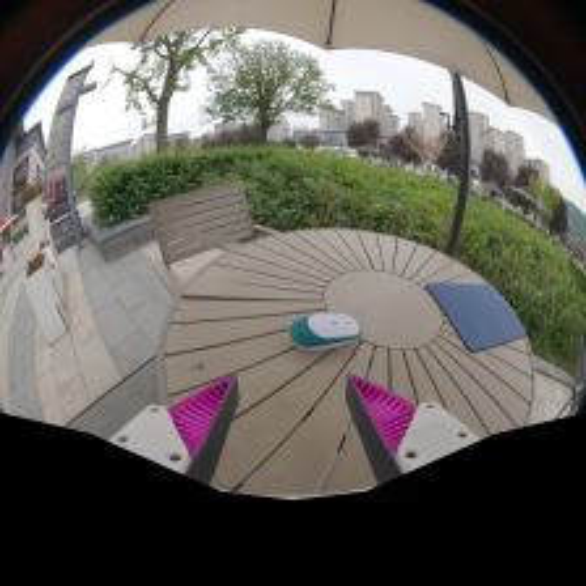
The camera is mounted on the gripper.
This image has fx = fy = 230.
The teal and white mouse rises 2.9 cm from the work surface.
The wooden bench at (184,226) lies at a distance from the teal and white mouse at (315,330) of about 83.0 cm.
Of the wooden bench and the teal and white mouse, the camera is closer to the teal and white mouse.
